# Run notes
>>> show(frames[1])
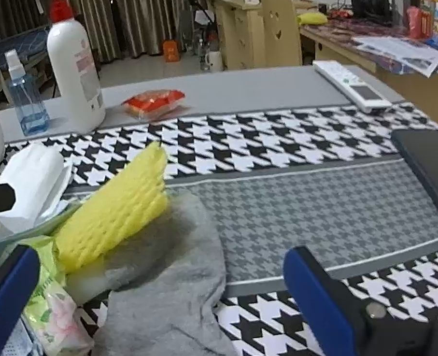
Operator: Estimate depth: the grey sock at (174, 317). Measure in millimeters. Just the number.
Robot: 152
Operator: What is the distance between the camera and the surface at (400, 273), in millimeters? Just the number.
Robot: 172
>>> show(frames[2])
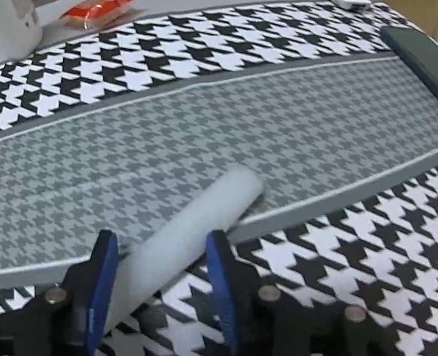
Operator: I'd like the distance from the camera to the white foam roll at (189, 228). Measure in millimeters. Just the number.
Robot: 125
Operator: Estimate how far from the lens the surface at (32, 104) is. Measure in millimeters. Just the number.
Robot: 190
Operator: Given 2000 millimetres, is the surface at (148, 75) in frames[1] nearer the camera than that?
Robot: no
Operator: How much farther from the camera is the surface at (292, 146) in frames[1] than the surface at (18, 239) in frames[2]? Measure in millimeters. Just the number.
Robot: 171
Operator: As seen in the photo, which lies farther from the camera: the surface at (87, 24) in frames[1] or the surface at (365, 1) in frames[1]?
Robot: surface at (87, 24) in frames[1]
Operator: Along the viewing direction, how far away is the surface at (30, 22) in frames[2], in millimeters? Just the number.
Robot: 222
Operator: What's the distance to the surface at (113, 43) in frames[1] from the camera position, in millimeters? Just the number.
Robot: 3335
